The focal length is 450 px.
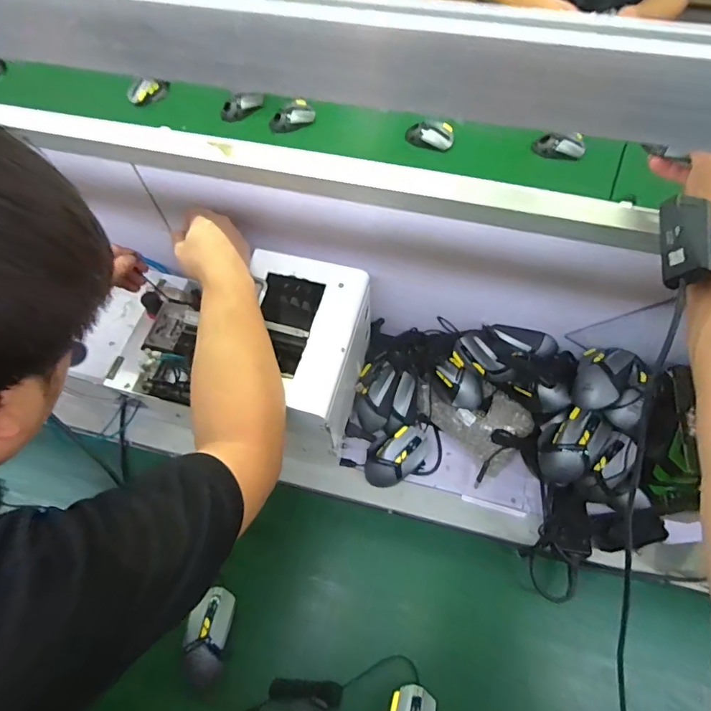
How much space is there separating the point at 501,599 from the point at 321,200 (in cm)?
74.7

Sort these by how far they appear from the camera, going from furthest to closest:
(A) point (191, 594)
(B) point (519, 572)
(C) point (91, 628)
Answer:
(B) point (519, 572)
(A) point (191, 594)
(C) point (91, 628)

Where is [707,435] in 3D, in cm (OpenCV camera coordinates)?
(24.1, 5.5, 30.6)

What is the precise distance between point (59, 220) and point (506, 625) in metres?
0.861

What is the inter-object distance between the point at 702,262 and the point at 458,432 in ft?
1.507

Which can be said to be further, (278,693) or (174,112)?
(174,112)

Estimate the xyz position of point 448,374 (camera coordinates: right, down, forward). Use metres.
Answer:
(0.152, 0.032, 0.735)

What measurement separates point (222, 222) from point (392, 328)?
13.63 inches

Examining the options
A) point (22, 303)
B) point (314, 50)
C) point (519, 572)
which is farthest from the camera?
point (519, 572)

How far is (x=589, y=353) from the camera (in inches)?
26.95

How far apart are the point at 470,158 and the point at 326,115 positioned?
398mm

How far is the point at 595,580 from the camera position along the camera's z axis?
2.208 ft

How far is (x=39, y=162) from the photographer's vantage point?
26.4 cm

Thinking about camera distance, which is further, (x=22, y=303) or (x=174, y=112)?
(x=174, y=112)

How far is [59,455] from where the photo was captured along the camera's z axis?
2.673 ft

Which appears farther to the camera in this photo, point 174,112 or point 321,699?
point 174,112

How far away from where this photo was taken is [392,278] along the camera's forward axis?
2.521 ft

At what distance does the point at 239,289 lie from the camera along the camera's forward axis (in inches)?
20.97

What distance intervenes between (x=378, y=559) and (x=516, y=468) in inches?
14.44

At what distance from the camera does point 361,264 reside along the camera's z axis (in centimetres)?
75.8

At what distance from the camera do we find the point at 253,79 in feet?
0.401

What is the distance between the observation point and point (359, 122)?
1.181m

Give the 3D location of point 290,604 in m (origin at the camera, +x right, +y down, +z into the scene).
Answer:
(-0.140, 0.535, 0.965)
